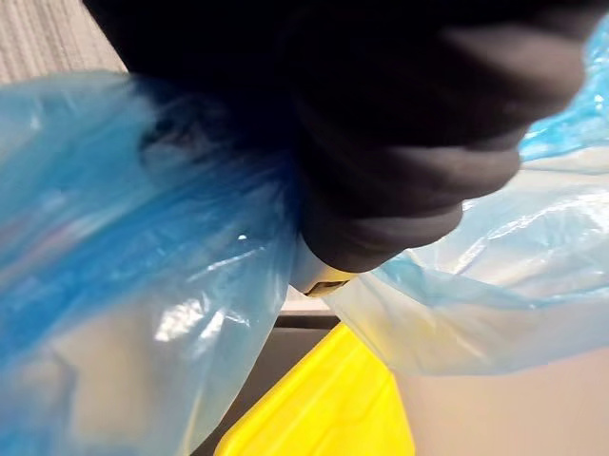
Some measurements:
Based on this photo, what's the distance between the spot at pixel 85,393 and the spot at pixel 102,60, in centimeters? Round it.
The straight-line distance between the spot at pixel 85,393 and the spot at pixel 102,60 is 69 cm.

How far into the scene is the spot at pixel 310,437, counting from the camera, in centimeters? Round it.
The spot at pixel 310,437 is at a depth of 28 cm.

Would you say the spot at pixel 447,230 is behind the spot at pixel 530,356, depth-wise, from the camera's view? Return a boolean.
false

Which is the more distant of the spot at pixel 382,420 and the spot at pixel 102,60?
Of the spot at pixel 382,420 and the spot at pixel 102,60, the one farther from the camera is the spot at pixel 102,60.

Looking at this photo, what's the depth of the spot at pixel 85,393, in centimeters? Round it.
Relative to the camera, the spot at pixel 85,393 sits at a depth of 10 cm.

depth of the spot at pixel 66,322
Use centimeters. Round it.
The camera is separated from the spot at pixel 66,322 by 10 cm.

